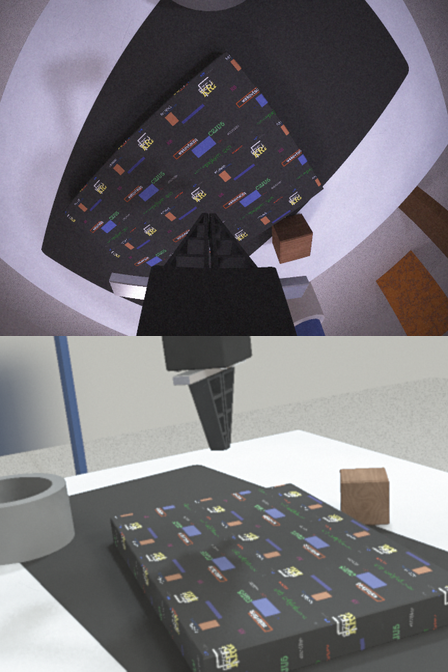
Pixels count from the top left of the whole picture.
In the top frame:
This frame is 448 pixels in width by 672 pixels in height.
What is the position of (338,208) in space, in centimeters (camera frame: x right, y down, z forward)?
(15.2, 5.3, 26.7)

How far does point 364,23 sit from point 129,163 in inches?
11.13

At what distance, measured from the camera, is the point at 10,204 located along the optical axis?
0.721 ft

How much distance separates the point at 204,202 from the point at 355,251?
2025 millimetres

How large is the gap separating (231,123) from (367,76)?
0.543 ft

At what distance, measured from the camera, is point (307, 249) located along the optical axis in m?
0.237

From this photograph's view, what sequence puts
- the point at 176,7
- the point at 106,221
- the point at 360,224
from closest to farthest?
the point at 176,7
the point at 106,221
the point at 360,224

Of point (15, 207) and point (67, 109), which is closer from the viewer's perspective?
point (67, 109)

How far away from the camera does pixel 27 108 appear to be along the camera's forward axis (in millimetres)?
173

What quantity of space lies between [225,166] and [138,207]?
9.6 cm

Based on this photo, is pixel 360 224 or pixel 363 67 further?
pixel 360 224

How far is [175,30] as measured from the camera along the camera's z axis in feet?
0.545

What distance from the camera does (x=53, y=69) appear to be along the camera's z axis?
0.533ft

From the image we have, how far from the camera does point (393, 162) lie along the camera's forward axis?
0.813 feet

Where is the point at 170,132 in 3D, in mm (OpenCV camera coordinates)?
(-45, -30, 183)

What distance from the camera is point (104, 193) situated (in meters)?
0.200

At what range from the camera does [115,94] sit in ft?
0.603
